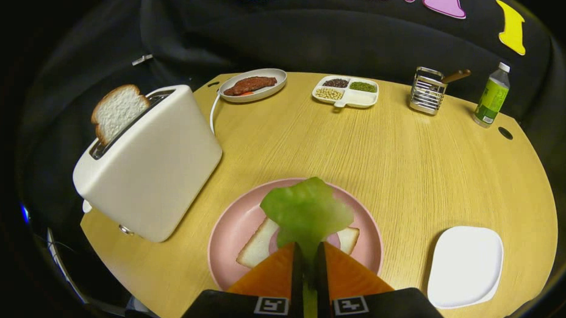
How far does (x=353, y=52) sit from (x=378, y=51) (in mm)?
82

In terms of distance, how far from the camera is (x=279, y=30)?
550 millimetres

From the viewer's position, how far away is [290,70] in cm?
67.5

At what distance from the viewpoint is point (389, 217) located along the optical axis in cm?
23.0

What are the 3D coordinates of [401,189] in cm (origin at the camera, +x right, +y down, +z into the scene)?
(17.4, 5.2, 25.7)

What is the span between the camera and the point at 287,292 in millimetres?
76

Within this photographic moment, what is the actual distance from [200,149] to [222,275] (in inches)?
8.04

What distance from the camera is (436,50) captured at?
1.301 feet

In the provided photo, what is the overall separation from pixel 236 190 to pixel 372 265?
232mm

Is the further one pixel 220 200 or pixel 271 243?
pixel 220 200

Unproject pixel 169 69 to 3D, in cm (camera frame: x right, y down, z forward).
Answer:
(-56.6, -49.2, 75.5)

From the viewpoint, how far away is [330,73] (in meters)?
0.63

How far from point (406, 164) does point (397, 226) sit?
5.21 inches

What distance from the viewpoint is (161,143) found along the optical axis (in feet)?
0.72

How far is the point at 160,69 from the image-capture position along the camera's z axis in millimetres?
738

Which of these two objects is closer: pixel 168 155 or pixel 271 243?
pixel 271 243

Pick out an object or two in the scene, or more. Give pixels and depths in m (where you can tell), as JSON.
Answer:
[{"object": "green bottle", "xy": [492, 97]}, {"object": "metal holder", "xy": [428, 92], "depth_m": 0.349}, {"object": "pink plate", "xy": [227, 238], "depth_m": 0.226}, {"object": "white square tray", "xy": [465, 266], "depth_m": 0.136}, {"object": "white toaster", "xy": [151, 165], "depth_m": 0.210}, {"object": "pale green leaf", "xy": [307, 211]}]

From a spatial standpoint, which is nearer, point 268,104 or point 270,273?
point 270,273
